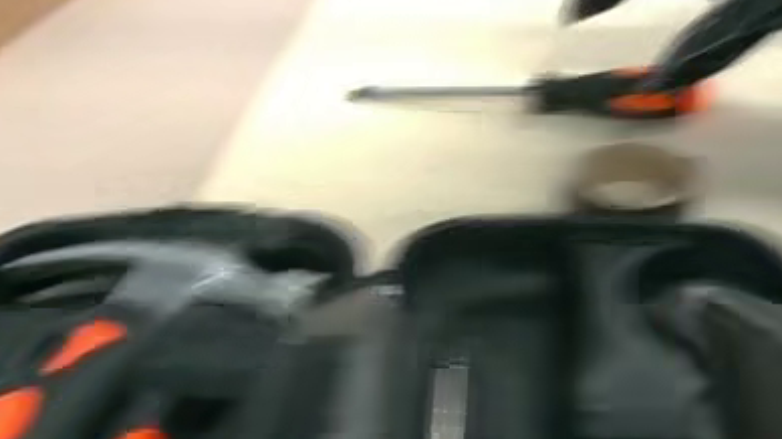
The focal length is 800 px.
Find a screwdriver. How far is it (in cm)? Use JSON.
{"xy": [599, 95], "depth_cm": 39.1}
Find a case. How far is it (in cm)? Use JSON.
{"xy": [658, 347], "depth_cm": 24.4}
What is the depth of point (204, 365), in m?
0.237
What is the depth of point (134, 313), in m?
0.252
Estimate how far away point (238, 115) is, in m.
0.403
